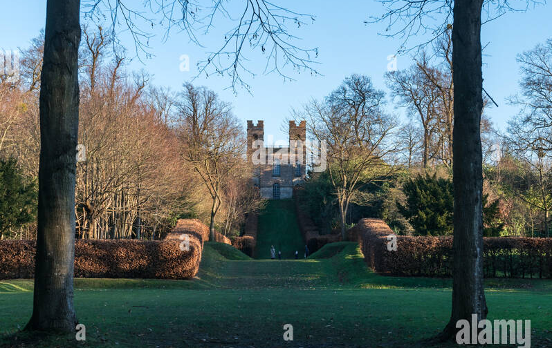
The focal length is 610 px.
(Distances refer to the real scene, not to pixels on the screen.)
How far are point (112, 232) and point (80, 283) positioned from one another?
15.5 m

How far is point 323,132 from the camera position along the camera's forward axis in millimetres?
44066

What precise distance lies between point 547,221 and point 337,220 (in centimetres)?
1767

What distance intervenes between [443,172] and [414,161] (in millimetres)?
11127

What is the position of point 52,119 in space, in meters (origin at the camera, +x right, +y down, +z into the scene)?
(-3.16, -0.77, 8.72)

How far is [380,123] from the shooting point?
44.3 meters

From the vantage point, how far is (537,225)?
134 feet

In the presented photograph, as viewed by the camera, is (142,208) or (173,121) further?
(173,121)

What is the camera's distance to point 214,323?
1137 centimetres

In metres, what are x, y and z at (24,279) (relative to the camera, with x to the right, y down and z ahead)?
(-10.12, 4.25, 24.79)

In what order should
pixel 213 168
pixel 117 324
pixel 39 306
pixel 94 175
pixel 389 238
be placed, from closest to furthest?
pixel 39 306 → pixel 117 324 → pixel 389 238 → pixel 94 175 → pixel 213 168

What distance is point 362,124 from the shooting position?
44.3 metres

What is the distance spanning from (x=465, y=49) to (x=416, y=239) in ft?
58.5

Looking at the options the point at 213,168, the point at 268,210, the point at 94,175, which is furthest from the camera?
the point at 268,210

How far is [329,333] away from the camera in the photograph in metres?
10.3

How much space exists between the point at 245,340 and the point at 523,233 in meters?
36.8

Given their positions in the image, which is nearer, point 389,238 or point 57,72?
point 57,72

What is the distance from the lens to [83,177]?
105ft

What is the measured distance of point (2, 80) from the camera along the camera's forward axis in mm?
39830

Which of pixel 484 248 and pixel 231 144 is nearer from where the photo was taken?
pixel 484 248

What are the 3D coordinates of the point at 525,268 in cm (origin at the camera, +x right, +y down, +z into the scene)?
(1084, 413, 2627)

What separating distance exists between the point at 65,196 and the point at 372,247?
2107 cm

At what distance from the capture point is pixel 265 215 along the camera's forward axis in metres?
73.0
